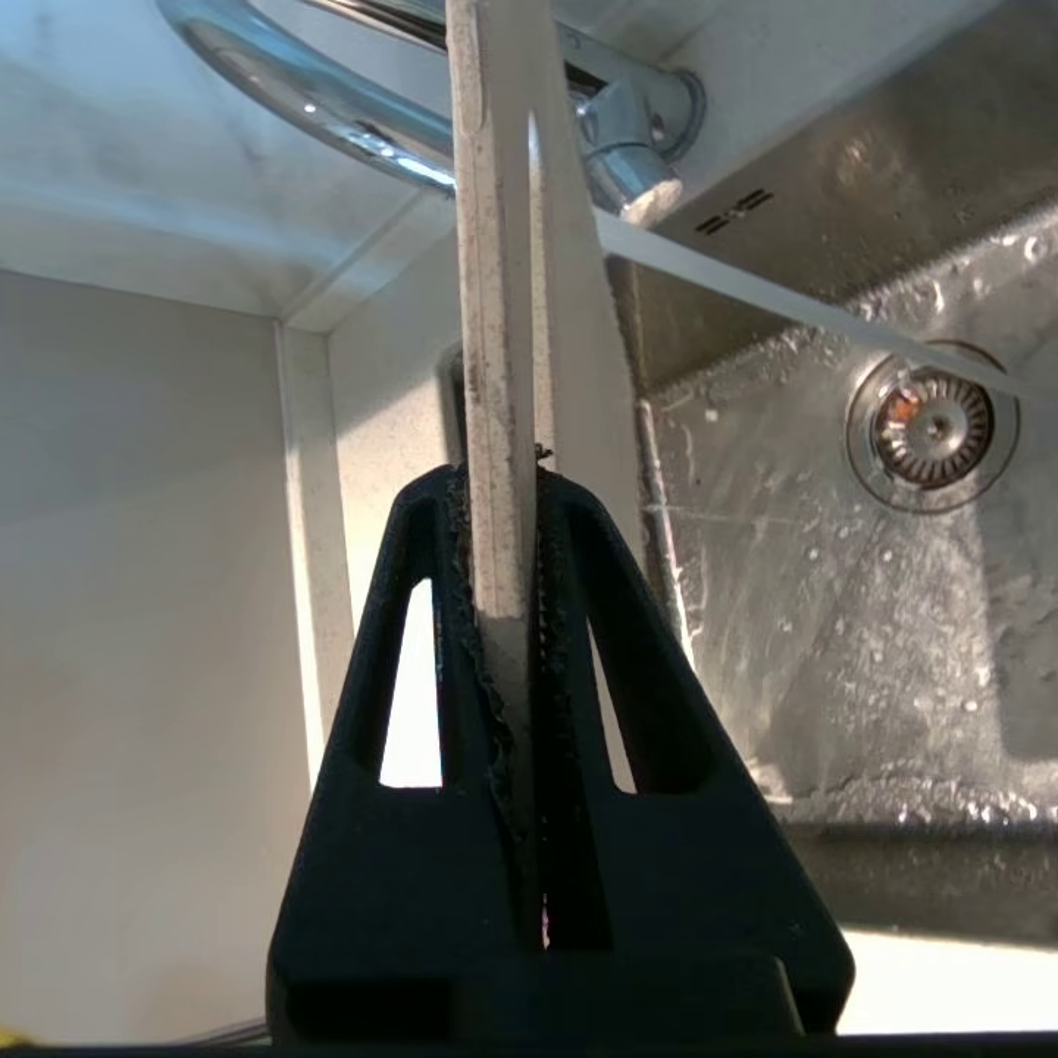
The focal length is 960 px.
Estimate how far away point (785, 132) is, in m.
0.498
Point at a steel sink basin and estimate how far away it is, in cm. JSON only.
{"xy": [1016, 651], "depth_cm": 58.1}
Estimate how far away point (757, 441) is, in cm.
74.0
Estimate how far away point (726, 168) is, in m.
0.522
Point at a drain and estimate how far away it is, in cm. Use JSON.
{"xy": [930, 428], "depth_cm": 63.5}
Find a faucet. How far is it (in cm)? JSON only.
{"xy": [637, 100], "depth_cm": 49.7}
